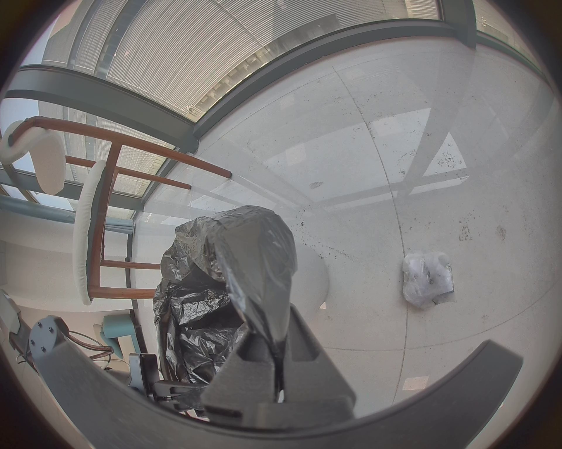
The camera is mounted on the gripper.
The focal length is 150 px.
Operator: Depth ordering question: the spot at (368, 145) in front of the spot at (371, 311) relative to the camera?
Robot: No
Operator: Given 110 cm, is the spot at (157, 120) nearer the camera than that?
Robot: Yes
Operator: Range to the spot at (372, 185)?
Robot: It's roughly 29.1 cm from the lens.
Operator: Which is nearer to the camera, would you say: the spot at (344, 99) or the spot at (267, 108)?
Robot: Closer: the spot at (344, 99)
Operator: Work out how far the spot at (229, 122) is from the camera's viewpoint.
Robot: Somewhere near 59.6 cm.
